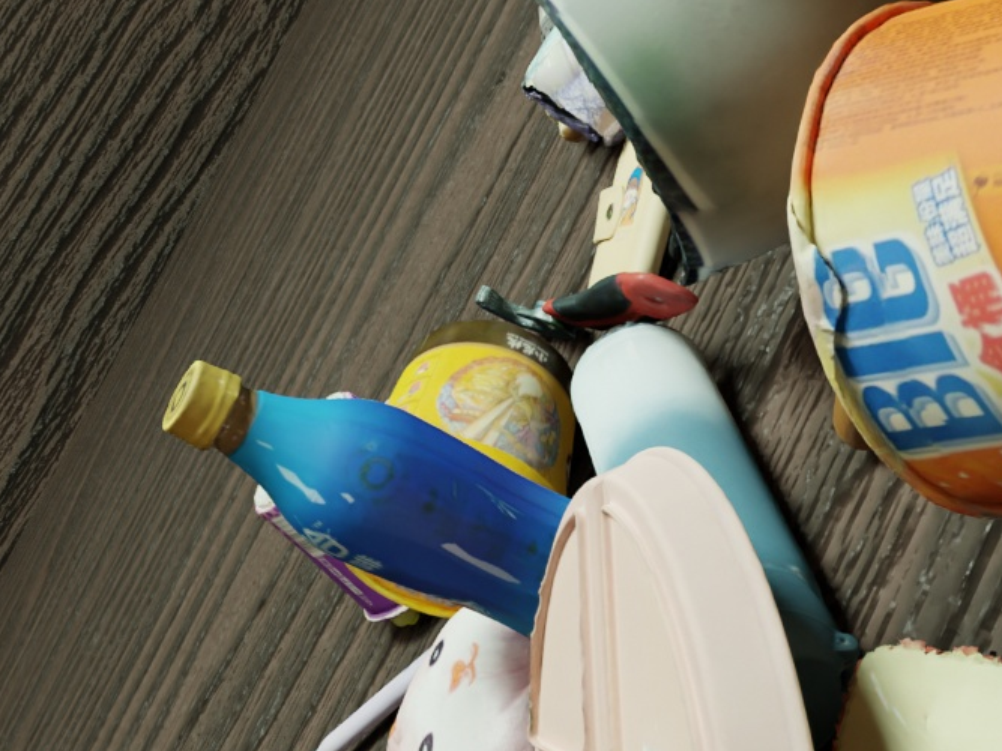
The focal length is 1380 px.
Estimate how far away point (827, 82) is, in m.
0.454
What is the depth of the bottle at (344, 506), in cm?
55.5
